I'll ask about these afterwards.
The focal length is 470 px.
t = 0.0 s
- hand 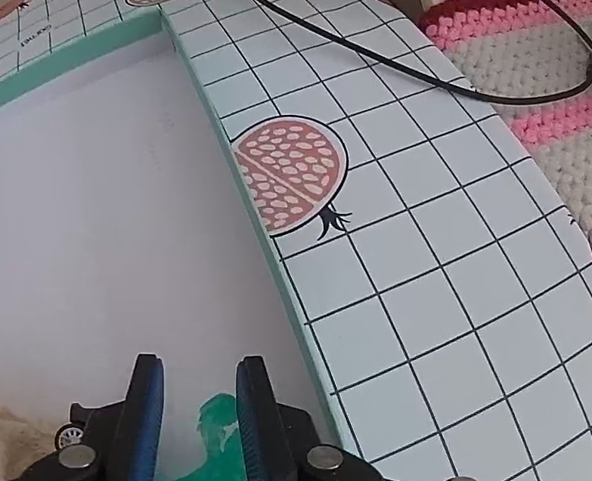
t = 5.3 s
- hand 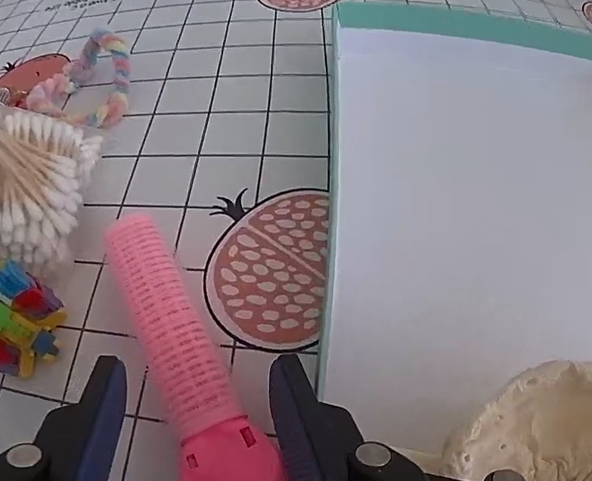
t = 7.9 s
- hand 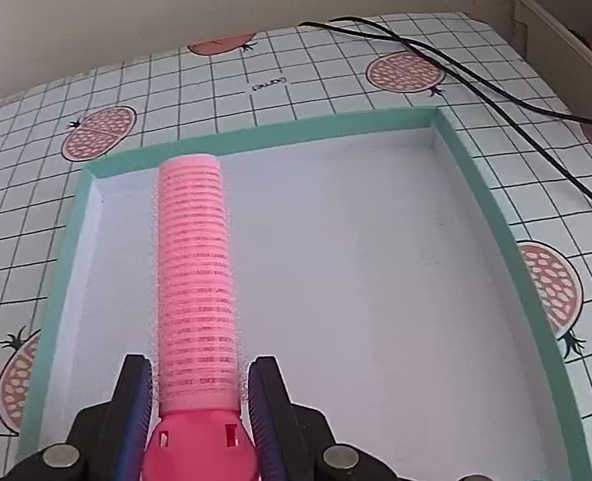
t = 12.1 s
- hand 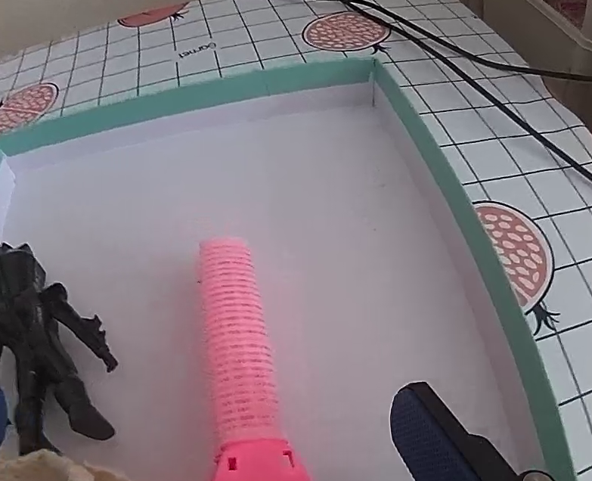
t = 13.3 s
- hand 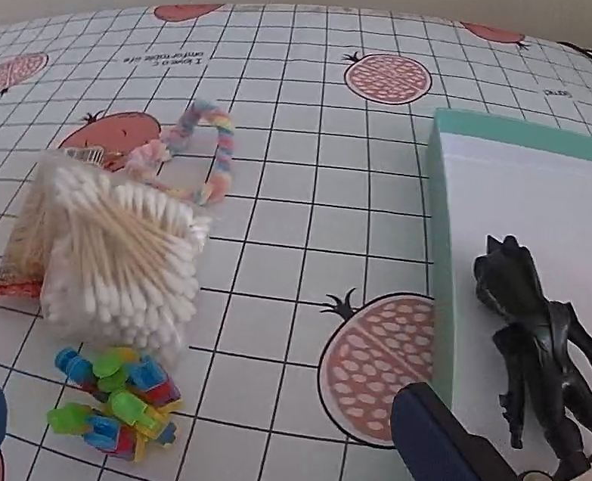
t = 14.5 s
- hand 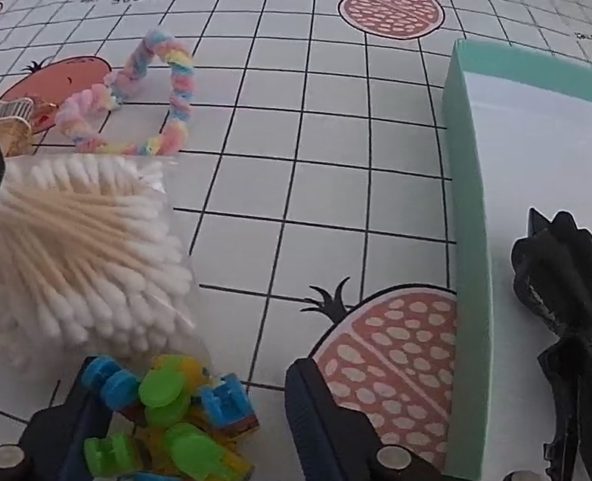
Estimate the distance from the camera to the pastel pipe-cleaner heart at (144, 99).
204 mm.
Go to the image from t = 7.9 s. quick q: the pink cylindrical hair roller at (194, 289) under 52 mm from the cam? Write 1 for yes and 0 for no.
0
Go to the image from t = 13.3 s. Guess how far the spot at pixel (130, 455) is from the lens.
141 mm.
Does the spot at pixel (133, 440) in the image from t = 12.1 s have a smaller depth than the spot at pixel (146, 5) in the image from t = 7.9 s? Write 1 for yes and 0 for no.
1
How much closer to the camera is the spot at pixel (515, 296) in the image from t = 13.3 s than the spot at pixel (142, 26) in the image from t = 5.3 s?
100 mm.
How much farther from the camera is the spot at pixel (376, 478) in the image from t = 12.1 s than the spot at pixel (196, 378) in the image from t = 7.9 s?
33 mm.
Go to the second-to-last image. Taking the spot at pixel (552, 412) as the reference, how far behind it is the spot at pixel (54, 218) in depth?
28 mm.
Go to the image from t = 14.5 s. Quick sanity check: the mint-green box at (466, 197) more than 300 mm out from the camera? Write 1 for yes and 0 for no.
0
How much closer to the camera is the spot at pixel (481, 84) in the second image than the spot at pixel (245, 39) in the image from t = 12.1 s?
111 mm.
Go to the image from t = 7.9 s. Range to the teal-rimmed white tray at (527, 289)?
197 mm.
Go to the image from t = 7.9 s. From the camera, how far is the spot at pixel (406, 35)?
405 mm.
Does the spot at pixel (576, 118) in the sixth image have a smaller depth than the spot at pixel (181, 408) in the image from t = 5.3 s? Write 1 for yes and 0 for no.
0
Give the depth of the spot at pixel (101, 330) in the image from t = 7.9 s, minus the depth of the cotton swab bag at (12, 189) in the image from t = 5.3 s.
71 mm.
